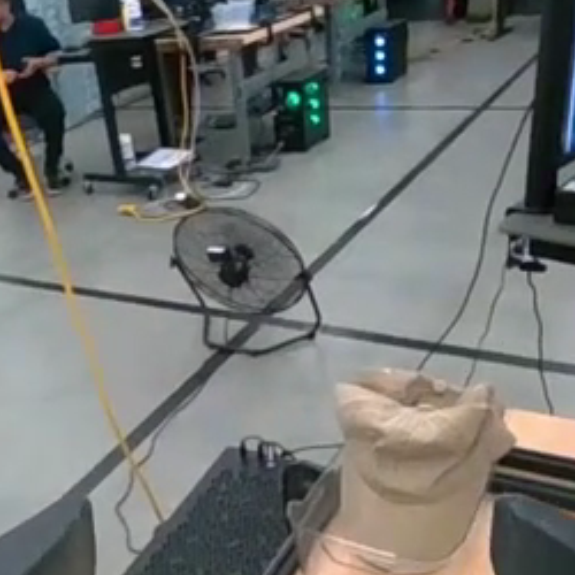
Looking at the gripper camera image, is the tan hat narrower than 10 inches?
Yes
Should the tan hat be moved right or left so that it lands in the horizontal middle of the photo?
Left
